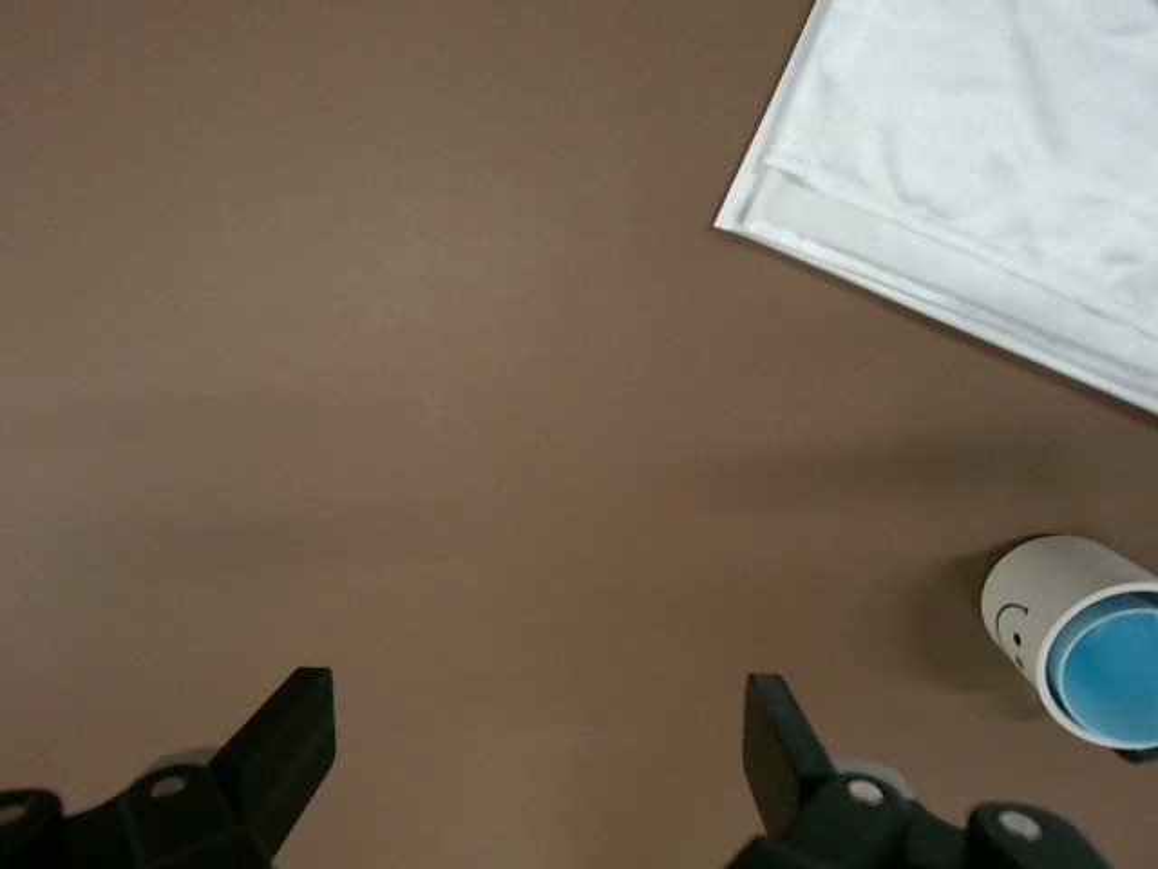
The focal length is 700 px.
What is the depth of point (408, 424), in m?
0.476
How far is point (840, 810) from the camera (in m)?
0.102
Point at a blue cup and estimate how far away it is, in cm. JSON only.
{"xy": [1104, 656], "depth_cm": 37.8}
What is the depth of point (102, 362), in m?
0.496
